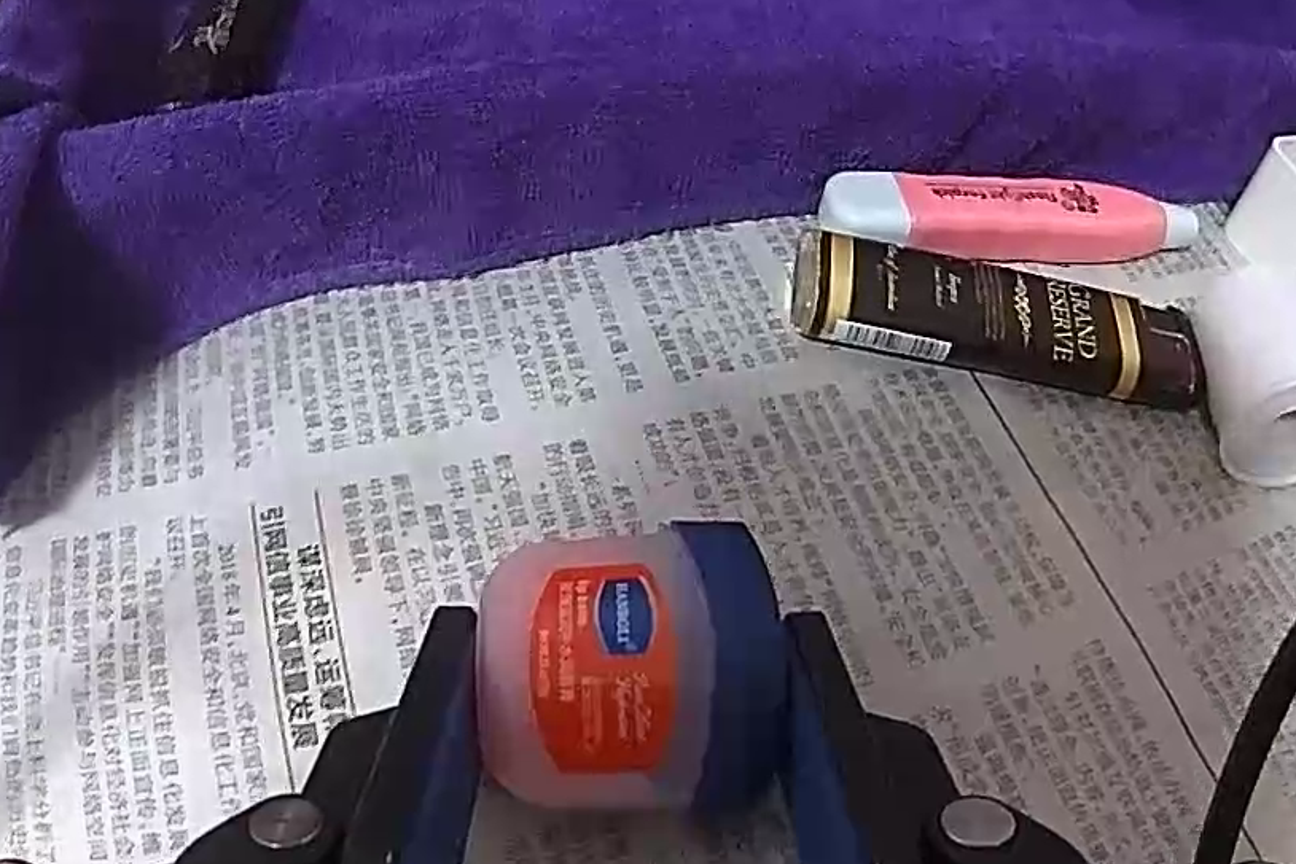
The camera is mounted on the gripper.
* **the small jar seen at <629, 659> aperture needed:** 3.5 centimetres
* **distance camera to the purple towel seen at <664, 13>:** 22.4 centimetres
